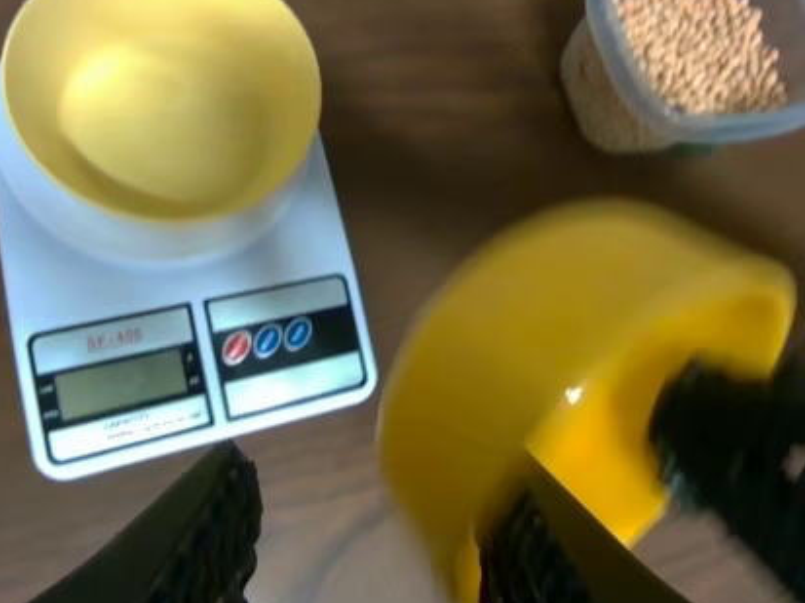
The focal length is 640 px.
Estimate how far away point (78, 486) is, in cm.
27.2
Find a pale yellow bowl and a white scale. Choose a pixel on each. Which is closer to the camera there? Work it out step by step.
Pale yellow bowl: at (78, 28), depth ≈ 25.6 cm
White scale: at (310, 262), depth ≈ 30.3 cm
Compare the depths: 25.6 < 30.3
Closer to the camera: pale yellow bowl
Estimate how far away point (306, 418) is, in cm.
30.5
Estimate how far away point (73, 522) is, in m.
0.268
